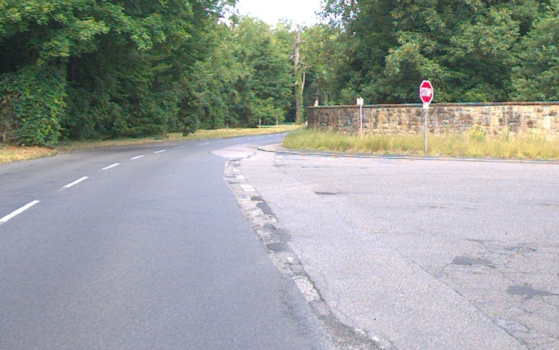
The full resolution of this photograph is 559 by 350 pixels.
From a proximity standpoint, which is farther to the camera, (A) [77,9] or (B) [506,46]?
(B) [506,46]

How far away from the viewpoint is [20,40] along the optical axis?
119 feet

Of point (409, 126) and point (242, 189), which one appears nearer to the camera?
point (242, 189)

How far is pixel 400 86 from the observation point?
60.3 meters

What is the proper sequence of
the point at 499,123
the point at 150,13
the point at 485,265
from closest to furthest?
the point at 485,265, the point at 150,13, the point at 499,123

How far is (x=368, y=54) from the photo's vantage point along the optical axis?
6173cm

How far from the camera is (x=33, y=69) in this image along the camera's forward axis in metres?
34.0

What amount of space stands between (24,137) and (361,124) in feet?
46.5

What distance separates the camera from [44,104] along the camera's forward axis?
3405 cm

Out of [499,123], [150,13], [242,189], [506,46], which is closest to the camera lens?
[242,189]

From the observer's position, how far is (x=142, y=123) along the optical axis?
5410 centimetres

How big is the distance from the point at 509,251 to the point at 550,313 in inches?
115

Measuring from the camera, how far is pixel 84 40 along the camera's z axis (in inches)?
1262

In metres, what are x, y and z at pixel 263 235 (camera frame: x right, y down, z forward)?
(-0.19, 0.71, 10.91)

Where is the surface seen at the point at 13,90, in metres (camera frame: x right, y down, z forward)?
(-10.05, -3.11, 34.14)

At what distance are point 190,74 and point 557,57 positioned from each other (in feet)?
96.0

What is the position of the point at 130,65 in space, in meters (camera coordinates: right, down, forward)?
(-7.99, -5.63, 47.91)

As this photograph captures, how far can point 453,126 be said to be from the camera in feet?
139

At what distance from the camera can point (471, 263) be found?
29.3ft

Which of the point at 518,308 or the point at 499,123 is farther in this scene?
the point at 499,123

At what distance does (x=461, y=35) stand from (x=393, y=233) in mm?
45823

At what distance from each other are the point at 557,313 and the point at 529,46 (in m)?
45.4

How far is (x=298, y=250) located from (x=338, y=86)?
60426 mm
